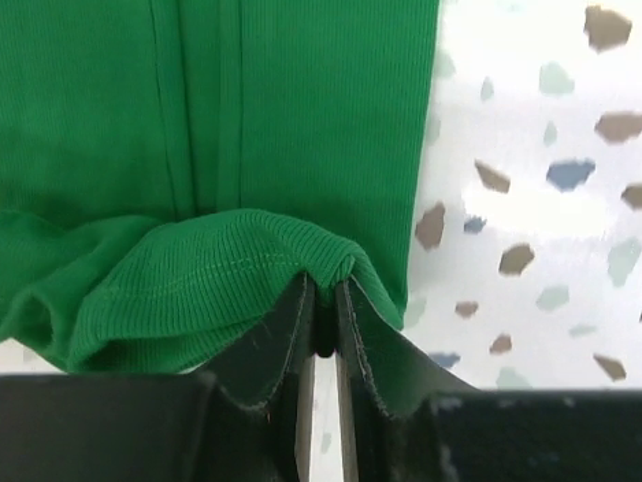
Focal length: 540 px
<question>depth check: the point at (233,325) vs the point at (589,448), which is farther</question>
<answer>the point at (233,325)</answer>
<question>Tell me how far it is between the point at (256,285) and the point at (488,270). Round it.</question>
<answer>0.12 m</answer>
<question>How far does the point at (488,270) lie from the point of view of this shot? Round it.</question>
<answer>0.23 m</answer>
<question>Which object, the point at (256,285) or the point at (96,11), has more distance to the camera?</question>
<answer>the point at (96,11)</answer>
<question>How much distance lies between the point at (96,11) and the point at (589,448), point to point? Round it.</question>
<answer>0.23 m</answer>
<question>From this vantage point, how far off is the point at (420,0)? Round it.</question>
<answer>0.20 m</answer>
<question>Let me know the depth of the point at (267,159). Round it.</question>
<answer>0.22 m</answer>
